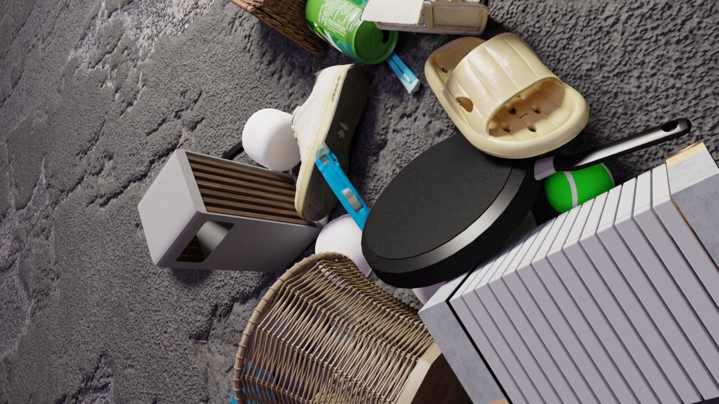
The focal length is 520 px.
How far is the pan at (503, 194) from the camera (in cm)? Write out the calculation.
Opposite edges: (407, 287), (678, 119)
Physical span across the line of sight ~ 33.3 cm
Span in pixels = sqrt((678 - 407)**2 + (287 - 119)**2) = 319 px
Distance = focal length * physical span / span in pixels = 520 * 33.3 / 319 = 54.3 cm
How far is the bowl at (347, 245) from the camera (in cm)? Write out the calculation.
Opposite edges: (315, 244), (372, 270)
Physical span across the line of sight ~ 9.1 cm
Span in pixels = sqrt((372 - 315)**2 + (270 - 244)**2) = 63 px
Distance = focal length * physical span / span in pixels = 520 * 9.1 / 63 = 75.1 cm
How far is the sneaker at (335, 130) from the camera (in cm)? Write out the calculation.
Opposite edges: (342, 64), (300, 217)
Physical span across the line of sight ~ 24.0 cm
Span in pixels = sqrt((342 - 300)**2 + (217 - 64)**2) = 159 px
Distance = focal length * physical span / span in pixels = 520 * 24.0 / 159 = 78.5 cm
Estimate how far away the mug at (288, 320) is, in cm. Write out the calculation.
Opposite edges: (238, 348), (336, 348)
Physical span across the line of sight ~ 14.7 cm
Span in pixels = 336 - 238 = 98 px
Distance = focal length * physical span / span in pixels = 520 * 14.7 / 98 = 78.0 cm
